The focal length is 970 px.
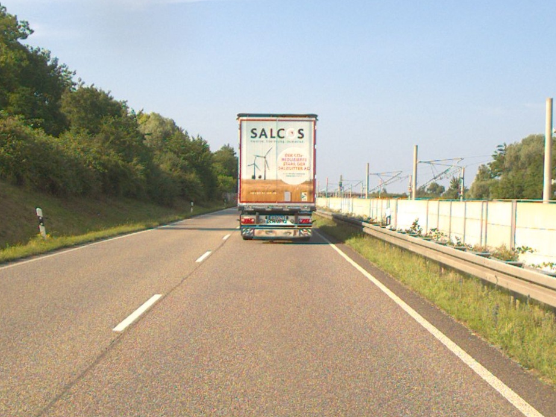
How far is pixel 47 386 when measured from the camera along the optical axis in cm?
776

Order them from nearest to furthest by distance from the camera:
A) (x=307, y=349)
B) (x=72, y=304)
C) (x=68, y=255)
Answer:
(x=307, y=349)
(x=72, y=304)
(x=68, y=255)

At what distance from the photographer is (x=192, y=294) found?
15012 mm

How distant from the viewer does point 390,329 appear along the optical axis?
1131 centimetres

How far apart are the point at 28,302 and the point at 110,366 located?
17.4 feet

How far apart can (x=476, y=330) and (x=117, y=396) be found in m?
5.14

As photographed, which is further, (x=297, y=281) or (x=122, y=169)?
(x=122, y=169)

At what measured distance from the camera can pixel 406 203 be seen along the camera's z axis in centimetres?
7881

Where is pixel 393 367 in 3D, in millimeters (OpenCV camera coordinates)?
(1047, 1377, 8841)

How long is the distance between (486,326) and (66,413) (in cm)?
546

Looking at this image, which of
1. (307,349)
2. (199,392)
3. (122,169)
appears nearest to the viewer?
(199,392)

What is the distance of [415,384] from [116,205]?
184 feet

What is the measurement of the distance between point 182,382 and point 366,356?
2192 mm

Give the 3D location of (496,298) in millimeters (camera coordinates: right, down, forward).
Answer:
(2793, 1092, 12361)

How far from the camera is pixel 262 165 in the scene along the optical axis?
30.9 meters

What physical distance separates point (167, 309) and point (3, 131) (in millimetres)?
36606

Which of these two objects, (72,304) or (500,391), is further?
(72,304)

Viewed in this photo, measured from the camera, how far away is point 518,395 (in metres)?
7.63

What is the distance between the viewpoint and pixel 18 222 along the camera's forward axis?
35.1 meters

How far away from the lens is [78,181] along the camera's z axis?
52354mm

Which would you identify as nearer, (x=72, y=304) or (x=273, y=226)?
(x=72, y=304)

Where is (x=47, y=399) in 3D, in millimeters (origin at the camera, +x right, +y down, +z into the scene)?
(-1714, 1357, 7312)

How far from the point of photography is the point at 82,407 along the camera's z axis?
706 cm
